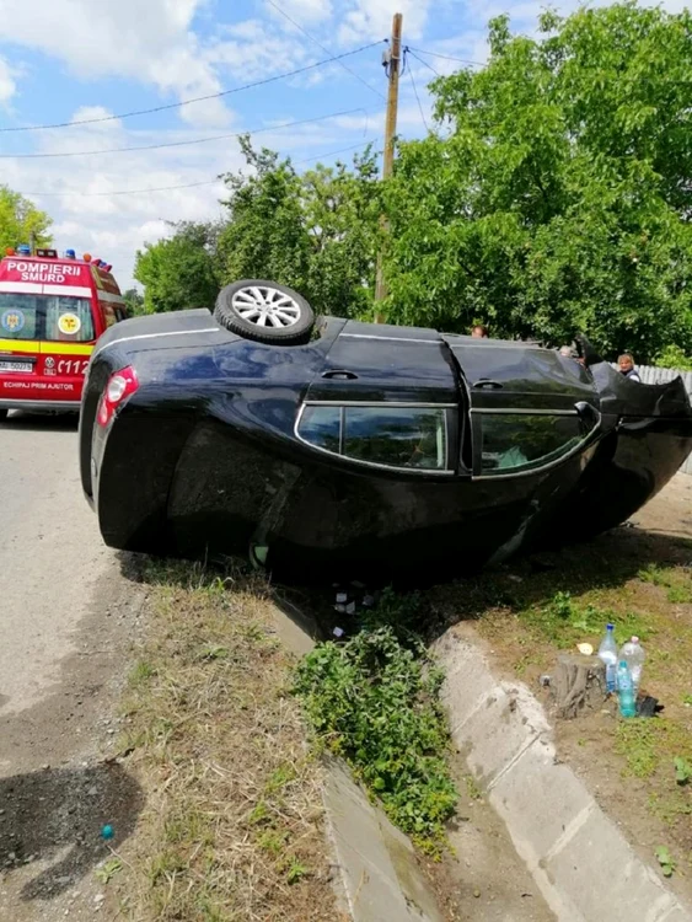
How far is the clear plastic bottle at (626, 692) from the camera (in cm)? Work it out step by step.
Edges: (622, 659), (629, 718)
True size ≈ 33.0 cm
Apparent size = √((629 − 622)² + (718 − 659)²) = 59 px
Focal length ≈ 720 px
Depth = focal length × true size / apparent size = 720 × 33.0 / 59 = 402.7 cm
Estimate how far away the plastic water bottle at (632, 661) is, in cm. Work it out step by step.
Edges: (633, 635), (636, 695)
True size ≈ 34.7 cm
Apparent size = √((636 − 633)² + (695 − 635)²) = 60 px
Depth = focal length × true size / apparent size = 720 × 34.7 / 60 = 416.4 cm
